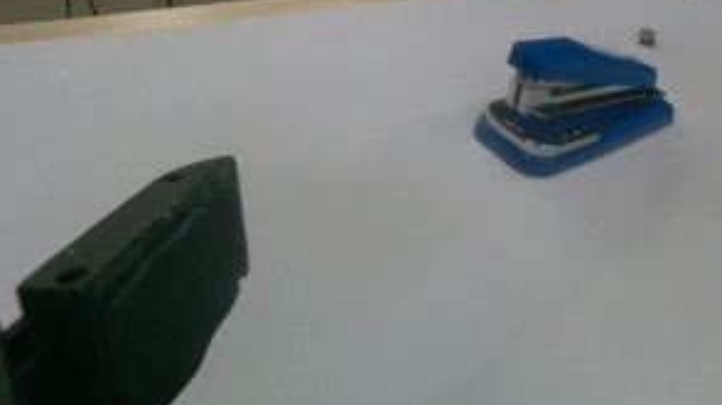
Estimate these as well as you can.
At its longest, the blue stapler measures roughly 10.8 cm.
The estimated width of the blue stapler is 7.1 cm.
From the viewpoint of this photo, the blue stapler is 29.9 cm away.
